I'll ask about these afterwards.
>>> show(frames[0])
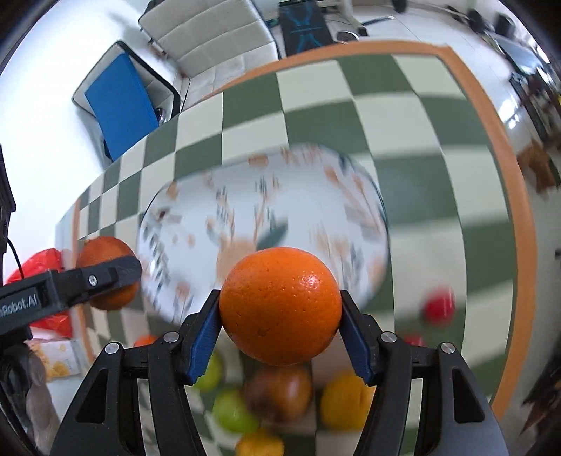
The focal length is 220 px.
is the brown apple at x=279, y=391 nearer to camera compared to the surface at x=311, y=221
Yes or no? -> Yes
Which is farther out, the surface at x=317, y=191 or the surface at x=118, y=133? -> The surface at x=118, y=133
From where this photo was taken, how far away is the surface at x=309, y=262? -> 9.5 centimeters
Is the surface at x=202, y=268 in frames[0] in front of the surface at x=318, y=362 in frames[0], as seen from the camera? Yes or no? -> No
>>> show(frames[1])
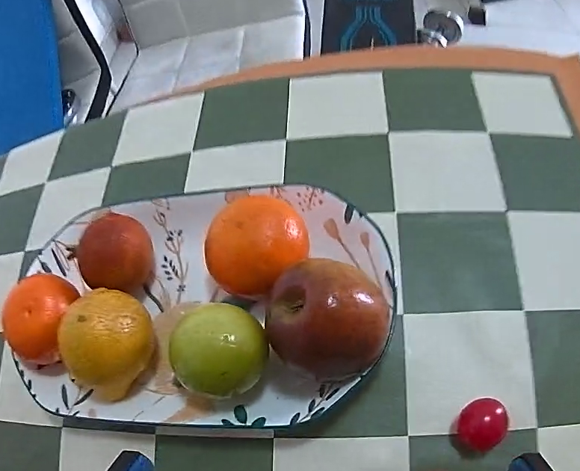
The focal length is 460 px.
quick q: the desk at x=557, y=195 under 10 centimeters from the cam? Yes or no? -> No
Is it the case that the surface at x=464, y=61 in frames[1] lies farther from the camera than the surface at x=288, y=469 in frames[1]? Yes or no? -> Yes
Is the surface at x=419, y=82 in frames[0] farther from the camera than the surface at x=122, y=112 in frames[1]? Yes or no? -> No
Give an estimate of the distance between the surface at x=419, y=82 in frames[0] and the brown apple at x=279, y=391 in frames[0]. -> 37.6 centimeters
